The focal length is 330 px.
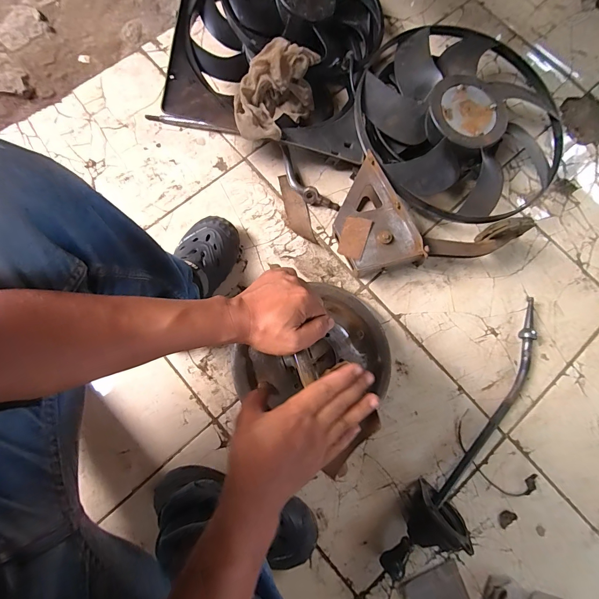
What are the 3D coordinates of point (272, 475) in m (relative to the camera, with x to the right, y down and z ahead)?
(-0.023, 0.152, 0.287)

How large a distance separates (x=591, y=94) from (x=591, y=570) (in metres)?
1.00

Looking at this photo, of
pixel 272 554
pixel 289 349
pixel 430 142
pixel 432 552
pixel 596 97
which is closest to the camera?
pixel 289 349

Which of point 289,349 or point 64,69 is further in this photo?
point 64,69

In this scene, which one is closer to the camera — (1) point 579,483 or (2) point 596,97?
(1) point 579,483

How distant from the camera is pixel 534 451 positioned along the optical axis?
0.63 meters

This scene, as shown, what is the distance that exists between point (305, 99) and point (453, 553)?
3.049 ft

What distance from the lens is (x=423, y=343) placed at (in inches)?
26.90

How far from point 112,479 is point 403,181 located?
30.65 inches

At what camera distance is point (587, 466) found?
63.1cm

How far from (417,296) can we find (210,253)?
434 millimetres

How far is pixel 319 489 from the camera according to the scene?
615 millimetres

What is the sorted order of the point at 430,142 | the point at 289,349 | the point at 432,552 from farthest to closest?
the point at 430,142 → the point at 432,552 → the point at 289,349

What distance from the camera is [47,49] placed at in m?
0.75

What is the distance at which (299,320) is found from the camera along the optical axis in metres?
0.34

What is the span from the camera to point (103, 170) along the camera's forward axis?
72.2cm

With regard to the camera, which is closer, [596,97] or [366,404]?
[366,404]

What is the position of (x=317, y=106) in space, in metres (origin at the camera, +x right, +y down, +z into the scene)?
(0.041, -0.437, 0.750)

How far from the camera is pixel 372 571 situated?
588 millimetres

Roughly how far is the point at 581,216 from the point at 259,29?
803mm

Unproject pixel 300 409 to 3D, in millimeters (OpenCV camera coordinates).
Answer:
(1, 105, 317)

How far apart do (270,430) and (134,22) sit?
0.99 metres

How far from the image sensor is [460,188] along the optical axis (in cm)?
75.2
